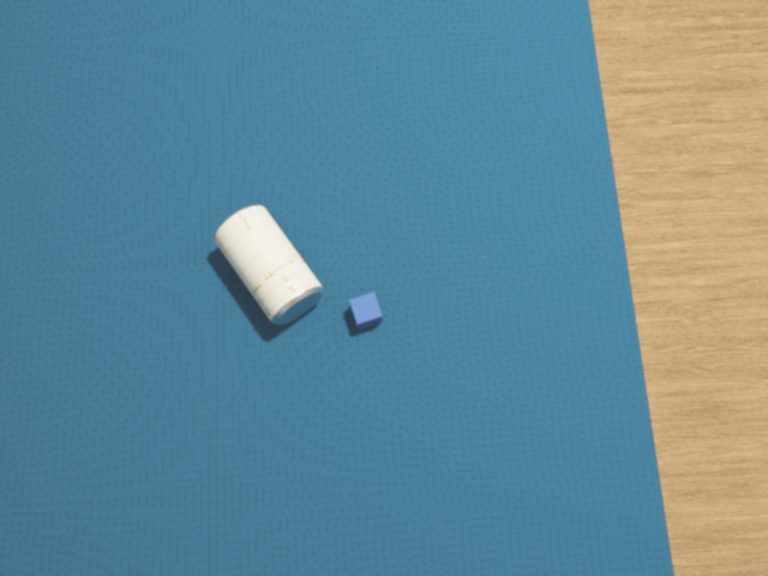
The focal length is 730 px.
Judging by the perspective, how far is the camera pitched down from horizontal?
75°
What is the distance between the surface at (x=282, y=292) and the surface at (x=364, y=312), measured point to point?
4 inches
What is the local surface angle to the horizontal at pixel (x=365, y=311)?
0°
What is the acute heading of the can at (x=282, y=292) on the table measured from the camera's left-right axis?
54°
